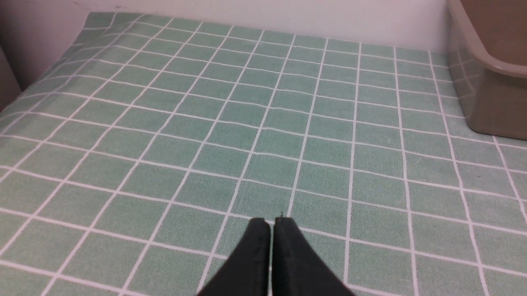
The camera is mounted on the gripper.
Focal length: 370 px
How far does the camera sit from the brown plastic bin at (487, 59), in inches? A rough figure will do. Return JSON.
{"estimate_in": 13}

